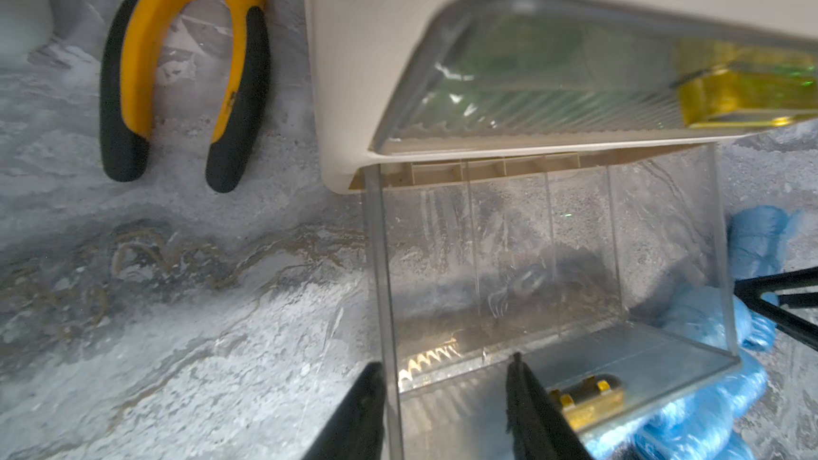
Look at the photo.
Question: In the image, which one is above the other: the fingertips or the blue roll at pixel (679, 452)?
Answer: the fingertips

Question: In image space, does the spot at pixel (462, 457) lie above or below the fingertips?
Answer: below

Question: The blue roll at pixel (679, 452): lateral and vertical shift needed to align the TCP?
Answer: 14.0 centimeters right and 12.8 centimeters down

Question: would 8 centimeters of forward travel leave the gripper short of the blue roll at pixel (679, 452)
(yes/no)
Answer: no

